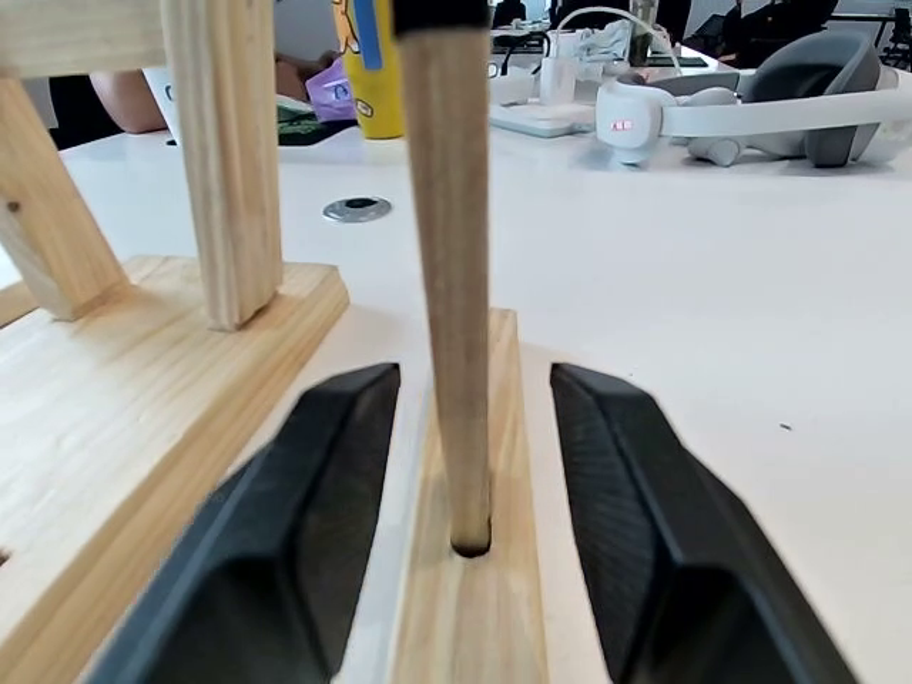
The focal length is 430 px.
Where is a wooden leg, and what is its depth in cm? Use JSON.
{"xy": [217, 39], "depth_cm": 13.1}
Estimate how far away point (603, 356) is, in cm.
20.2
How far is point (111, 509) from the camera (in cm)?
11.9
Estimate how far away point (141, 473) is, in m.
0.128
